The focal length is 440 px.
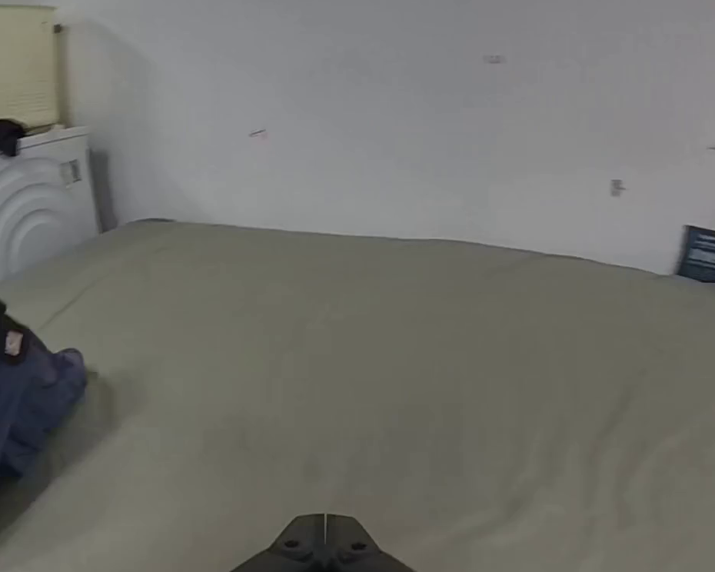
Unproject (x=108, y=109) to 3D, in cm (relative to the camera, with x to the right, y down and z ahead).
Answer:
(-86.0, -64.3, 130.1)

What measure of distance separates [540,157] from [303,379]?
0.850 meters

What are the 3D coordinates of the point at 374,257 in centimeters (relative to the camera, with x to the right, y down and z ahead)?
(3.5, -6.1, 92.2)

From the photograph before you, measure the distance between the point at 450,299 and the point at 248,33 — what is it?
948 millimetres

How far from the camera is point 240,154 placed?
123.5 centimetres

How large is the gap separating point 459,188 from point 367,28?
48.0cm

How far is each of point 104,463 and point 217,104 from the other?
1119mm

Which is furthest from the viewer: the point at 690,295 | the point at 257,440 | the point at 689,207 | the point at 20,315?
the point at 689,207

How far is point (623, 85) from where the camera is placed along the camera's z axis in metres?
0.886

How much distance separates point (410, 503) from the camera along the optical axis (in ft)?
1.098

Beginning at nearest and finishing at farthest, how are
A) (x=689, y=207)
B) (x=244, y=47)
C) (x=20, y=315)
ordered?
(x=20, y=315), (x=689, y=207), (x=244, y=47)

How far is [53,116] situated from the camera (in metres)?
1.238

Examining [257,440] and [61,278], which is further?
[61,278]

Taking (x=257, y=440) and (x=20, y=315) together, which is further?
(x=20, y=315)

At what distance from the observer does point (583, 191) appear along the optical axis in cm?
100.8

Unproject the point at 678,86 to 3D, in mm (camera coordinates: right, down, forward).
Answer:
(800, -515, 836)

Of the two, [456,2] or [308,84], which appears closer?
[456,2]

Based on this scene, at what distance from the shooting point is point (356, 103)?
3.592ft

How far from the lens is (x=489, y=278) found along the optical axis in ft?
2.710

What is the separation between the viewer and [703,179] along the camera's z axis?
0.891 meters

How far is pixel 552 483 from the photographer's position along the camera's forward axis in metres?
0.348

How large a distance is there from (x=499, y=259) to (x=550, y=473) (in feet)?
2.082

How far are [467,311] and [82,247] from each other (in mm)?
999
